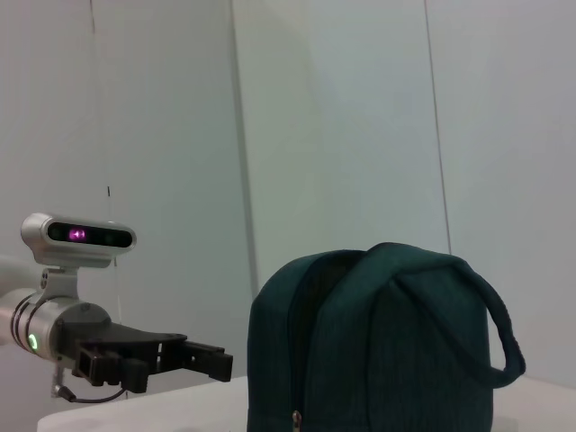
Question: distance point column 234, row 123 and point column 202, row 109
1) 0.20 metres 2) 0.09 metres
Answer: 2)

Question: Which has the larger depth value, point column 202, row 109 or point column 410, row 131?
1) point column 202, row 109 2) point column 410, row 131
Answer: 1)

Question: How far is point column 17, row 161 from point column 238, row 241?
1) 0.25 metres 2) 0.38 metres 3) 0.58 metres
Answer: 3)

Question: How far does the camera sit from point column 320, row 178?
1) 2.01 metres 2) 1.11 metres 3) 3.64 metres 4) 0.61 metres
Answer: 2)

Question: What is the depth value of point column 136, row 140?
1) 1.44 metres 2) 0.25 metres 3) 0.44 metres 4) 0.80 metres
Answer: 1)

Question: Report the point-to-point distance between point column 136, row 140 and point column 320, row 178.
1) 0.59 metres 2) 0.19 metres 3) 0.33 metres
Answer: 1)

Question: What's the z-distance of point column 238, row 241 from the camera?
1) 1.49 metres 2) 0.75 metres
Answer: 1)

